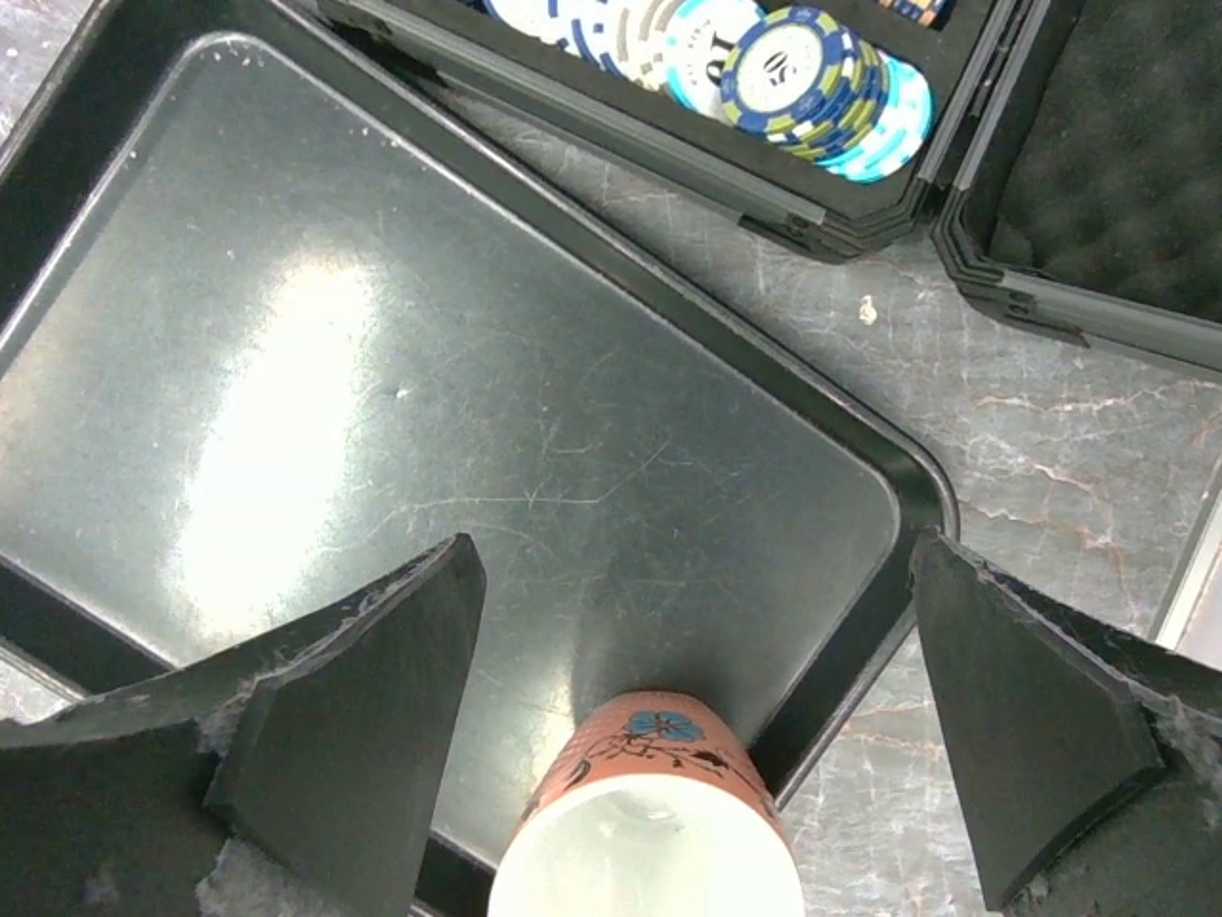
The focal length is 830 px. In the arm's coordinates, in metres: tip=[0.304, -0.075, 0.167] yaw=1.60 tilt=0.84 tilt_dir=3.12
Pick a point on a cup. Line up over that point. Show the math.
Cup: pixel (650, 839)
Where the gripper would land: (677, 485)
Gap right in the image ≈ -0.011 m
Gap up in the image ≈ -0.092 m
Image right, in the arm's axes = (cos(yaw), sin(yaw)) = (cos(1.60), sin(1.60)) = (-0.029, 1.000)
Image up, in the arm's axes = (-sin(yaw), cos(yaw)) = (-1.000, -0.029)
Move = gap right · image right + gap up · image up = -0.011 · (-0.029, 1.000) + (-0.092) · (-1.000, -0.029) = (0.092, -0.008) m
New position = tip + move = (0.304, -0.075) + (0.092, -0.008) = (0.396, -0.083) m
Distance to move = √(0.092² + (-0.008)²) = 0.092 m
Lined up before the move (within 0.02 m)? 0.092 ≥ 0.02, so no
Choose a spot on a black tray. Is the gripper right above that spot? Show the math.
Black tray: pixel (289, 348)
Where the gripper would land: (677, 485)
Gap right in the image ≈ -0.142 m
Gap up in the image ≈ 0.051 m
Image right, in the arm's axes = (cos(yaw), sin(yaw)) = (cos(1.60), sin(1.60)) = (-0.029, 1.000)
Image up, in the arm's axes = (-sin(yaw), cos(yaw)) = (-1.000, -0.029)
Move = gap right · image right + gap up · image up = -0.142 · (-0.029, 1.000) + 0.051 · (-1.000, -0.029) = (-0.047, -0.143) m
New position = tip + move = (0.304, -0.075) + (-0.047, -0.143) = (0.257, -0.218) m
Distance to move = √((-0.047)² + (-0.143)²) = 0.151 m
Lined up (within 0.02 m)? 0.151 ≥ 0.02, so no
